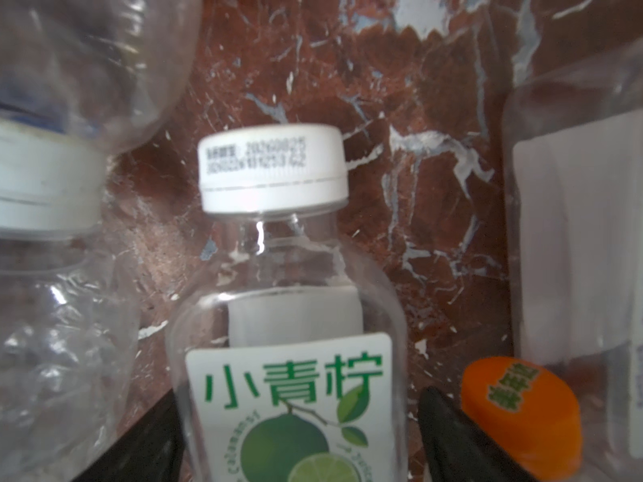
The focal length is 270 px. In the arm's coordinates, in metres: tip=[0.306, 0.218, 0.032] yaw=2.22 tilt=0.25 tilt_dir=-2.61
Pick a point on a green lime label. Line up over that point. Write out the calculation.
Green lime label: at (288, 376)
Where the gripper would land: (296, 355)
Offset right in the picture ≈ -0.002 m
Offset up in the picture ≈ 0.027 m (as if seen from straight overhead; perspective puts the point's pixel below the landing spot)
Picture right, in the arm's axes = (cos(yaw), sin(yaw)) = (cos(2.22), sin(2.22)) = (-0.605, 0.797)
Picture up, in the arm's axes = (-sin(yaw), cos(yaw)) = (-0.797, -0.605)
Move = offset right × picture right + offset up × picture up = -0.002 × (-0.605, 0.797) + 0.027 × (-0.797, -0.605) = (-0.020, -0.018) m
New position = tip + move = (0.306, 0.218) + (-0.020, -0.018) = (0.286, 0.200) m
Length of the move = √((-0.020)² + (-0.018)²) = 0.027 m
Already lined up (within 0.02 m)? 0.027 ≥ 0.02, so no
